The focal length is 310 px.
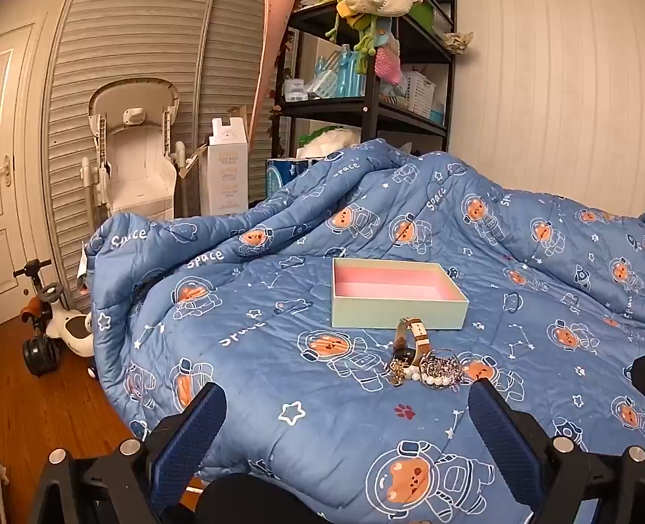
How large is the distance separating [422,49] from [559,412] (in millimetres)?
1627

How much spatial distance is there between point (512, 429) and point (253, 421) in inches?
10.03

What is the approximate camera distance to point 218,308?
42.2 centimetres

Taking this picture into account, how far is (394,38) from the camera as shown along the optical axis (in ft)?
2.777

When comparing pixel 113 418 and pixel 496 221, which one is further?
pixel 113 418

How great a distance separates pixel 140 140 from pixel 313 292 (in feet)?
4.400

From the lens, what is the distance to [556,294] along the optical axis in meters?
0.542

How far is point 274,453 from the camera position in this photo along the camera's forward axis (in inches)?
9.38

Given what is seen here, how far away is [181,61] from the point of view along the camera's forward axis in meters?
1.276

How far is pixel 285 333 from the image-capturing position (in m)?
0.387

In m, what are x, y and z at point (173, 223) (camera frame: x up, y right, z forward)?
(0.077, -0.280, 0.519)

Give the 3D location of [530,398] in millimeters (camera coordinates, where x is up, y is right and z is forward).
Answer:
(-159, 249, 274)

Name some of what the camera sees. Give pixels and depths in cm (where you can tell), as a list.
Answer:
- blue astronaut-bear quilt (572, 284): 54.6 cm
- ride-on toy (52, 324)
- baby chair (136, 150): 124.6 cm
- wristwatch (411, 341)
- pale green box (399, 294)

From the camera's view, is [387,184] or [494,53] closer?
[387,184]

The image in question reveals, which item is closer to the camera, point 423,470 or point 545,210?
point 423,470

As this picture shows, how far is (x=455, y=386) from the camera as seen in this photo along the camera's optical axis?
30.7 cm

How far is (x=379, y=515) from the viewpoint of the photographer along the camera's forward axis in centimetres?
17.3

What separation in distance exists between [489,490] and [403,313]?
26.2cm
